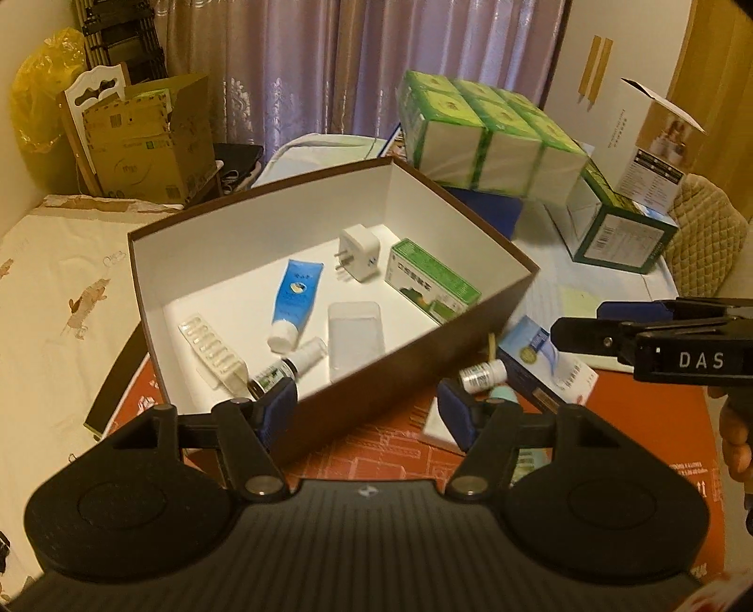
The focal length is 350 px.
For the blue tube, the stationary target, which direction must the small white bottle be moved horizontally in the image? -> left
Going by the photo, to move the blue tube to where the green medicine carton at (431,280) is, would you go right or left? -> right
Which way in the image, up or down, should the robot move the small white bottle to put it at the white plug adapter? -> up
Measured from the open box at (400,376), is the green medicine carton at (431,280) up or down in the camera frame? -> up
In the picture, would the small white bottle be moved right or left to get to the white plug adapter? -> left
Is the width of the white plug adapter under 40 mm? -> No
